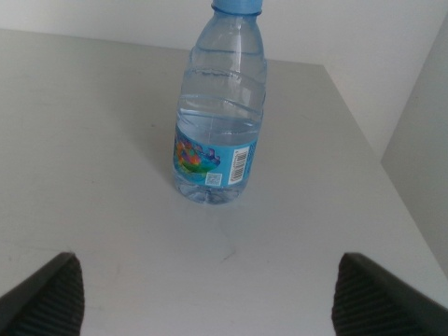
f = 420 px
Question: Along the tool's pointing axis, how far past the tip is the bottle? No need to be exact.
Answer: 19 centimetres along the approach axis.

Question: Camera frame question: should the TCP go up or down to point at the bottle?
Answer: Looks like up.

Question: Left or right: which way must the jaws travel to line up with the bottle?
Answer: Right, no doubt.

